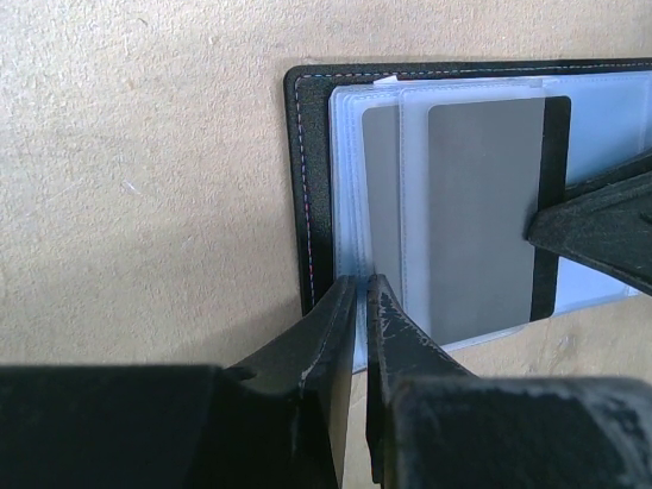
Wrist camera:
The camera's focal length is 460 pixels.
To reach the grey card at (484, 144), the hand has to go right.
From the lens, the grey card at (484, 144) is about 15.3cm away.
